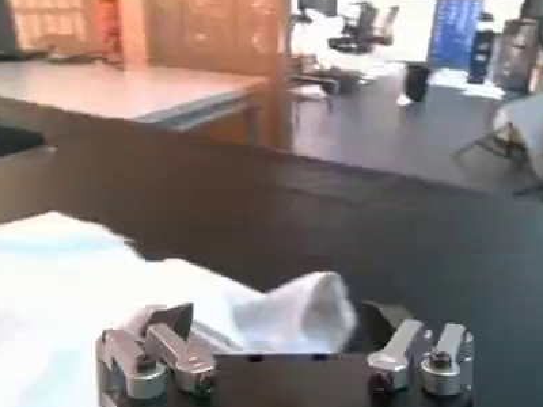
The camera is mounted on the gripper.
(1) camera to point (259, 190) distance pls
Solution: 52.8 cm
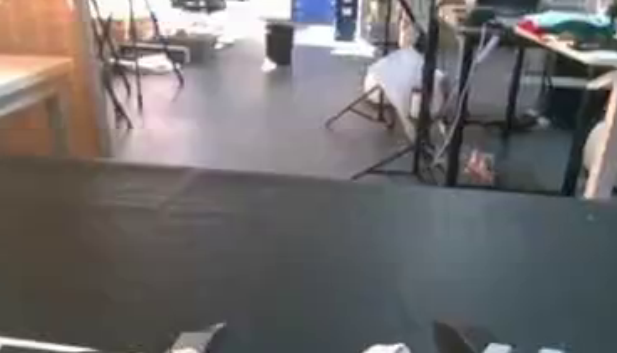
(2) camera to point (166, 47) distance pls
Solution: 515.1 cm
